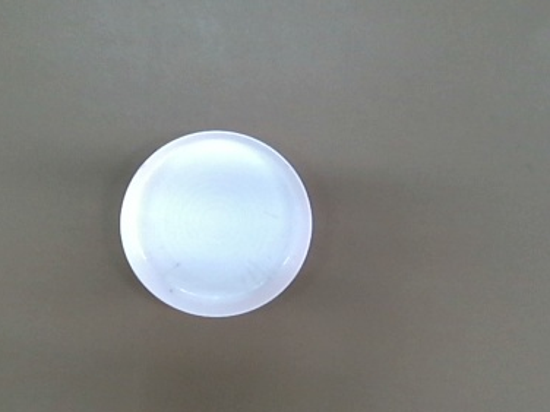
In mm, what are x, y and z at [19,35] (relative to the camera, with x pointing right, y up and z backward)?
(-235, 157, -510)

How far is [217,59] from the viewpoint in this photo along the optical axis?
0.532 metres

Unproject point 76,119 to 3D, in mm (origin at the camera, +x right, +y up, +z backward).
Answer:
(-189, 83, -529)

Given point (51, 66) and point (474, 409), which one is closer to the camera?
point (51, 66)

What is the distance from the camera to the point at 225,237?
0.560 m

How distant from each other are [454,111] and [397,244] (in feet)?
0.460

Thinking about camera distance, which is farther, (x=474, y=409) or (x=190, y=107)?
(x=474, y=409)

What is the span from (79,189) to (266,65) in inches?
8.51

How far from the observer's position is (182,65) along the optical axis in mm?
530

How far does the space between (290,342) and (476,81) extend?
318mm

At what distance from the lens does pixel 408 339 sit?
1.992ft

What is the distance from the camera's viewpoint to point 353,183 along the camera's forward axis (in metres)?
0.568

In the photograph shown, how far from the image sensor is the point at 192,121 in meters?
0.541

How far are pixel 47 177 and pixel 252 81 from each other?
8.60 inches

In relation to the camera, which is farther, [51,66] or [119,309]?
[119,309]

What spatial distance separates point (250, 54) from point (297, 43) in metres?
0.045

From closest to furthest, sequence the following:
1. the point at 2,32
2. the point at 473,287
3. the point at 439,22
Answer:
the point at 2,32
the point at 439,22
the point at 473,287

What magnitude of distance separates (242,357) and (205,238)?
137 mm

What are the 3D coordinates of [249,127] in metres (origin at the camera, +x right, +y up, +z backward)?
(-0.026, 0.074, -0.547)

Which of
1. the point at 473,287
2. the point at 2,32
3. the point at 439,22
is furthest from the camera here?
the point at 473,287

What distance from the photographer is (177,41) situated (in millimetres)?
526

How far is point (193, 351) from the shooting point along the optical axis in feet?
1.923

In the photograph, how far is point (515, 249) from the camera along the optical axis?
23.57 inches
